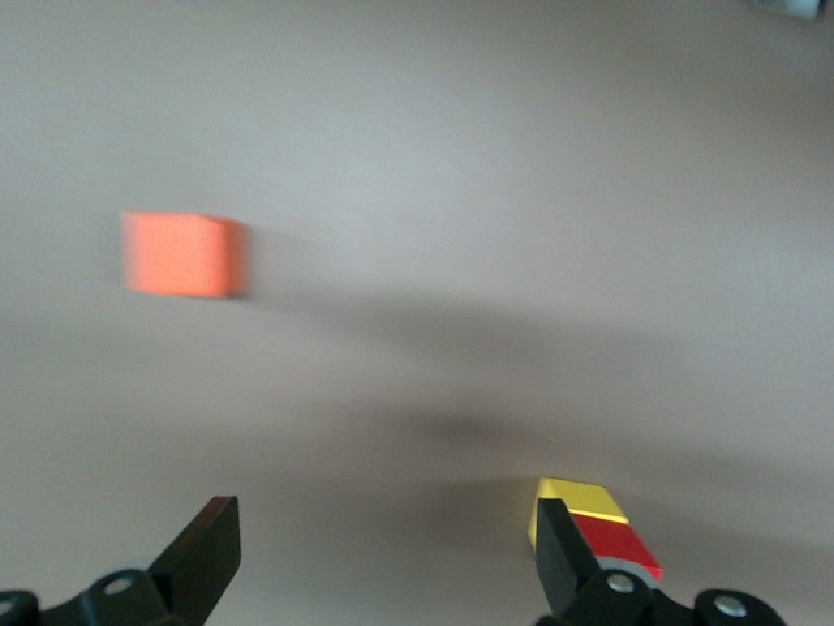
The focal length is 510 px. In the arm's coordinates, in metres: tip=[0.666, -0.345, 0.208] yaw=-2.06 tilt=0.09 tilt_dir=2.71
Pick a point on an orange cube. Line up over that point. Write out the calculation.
Orange cube: at (177, 253)
Going straight down, the gripper lands at: (405, 350)
Offset right in the picture ≈ -0.140 m
Offset up in the picture ≈ 0.077 m
Picture right, in the arm's axes = (cos(yaw), sin(yaw)) = (cos(-2.06), sin(-2.06)) = (-0.470, -0.883)
Picture up, in the arm's axes = (-sin(yaw), cos(yaw)) = (0.883, -0.470)
Move = offset right × picture right + offset up × picture up = -0.140 × (-0.470, -0.883) + 0.077 × (0.883, -0.470) = (0.134, 0.087) m
New position = tip + move = (0.666, -0.345) + (0.134, 0.087) = (0.800, -0.258) m
Distance to move = √(0.134² + 0.087²) = 0.160 m
Lined up before the move (within 0.02 m)? 0.160 ≥ 0.02, so no
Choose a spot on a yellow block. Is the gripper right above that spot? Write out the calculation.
Yellow block: at (587, 498)
Going straight down, the gripper lands at: (405, 350)
Offset right in the picture ≈ 0.129 m
Offset up in the picture ≈ -0.105 m
Picture right, in the arm's axes = (cos(yaw), sin(yaw)) = (cos(-2.06), sin(-2.06)) = (-0.470, -0.883)
Picture up, in the arm's axes = (-sin(yaw), cos(yaw)) = (0.883, -0.470)
Move = offset right × picture right + offset up × picture up = 0.129 × (-0.470, -0.883) + (-0.105) × (0.883, -0.470) = (-0.153, -0.065) m
New position = tip + move = (0.666, -0.345) + (-0.153, -0.065) = (0.513, -0.410) m
Distance to move = √((-0.153)² + (-0.065)²) = 0.166 m
Lined up (within 0.02 m)? 0.166 ≥ 0.02, so no
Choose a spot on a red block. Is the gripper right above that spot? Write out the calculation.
Red block: at (613, 540)
Going straight down, the gripper lands at: (405, 350)
Offset right in the picture ≈ 0.129 m
Offset up in the picture ≈ -0.105 m
Picture right, in the arm's axes = (cos(yaw), sin(yaw)) = (cos(-2.06), sin(-2.06)) = (-0.470, -0.883)
Picture up, in the arm's axes = (-sin(yaw), cos(yaw)) = (0.883, -0.470)
Move = offset right × picture right + offset up × picture up = 0.129 × (-0.470, -0.883) + (-0.105) × (0.883, -0.470) = (-0.153, -0.065) m
New position = tip + move = (0.666, -0.345) + (-0.153, -0.065) = (0.513, -0.410) m
Distance to move = √((-0.153)² + (-0.065)²) = 0.166 m
Lined up (within 0.02 m)? 0.166 ≥ 0.02, so no
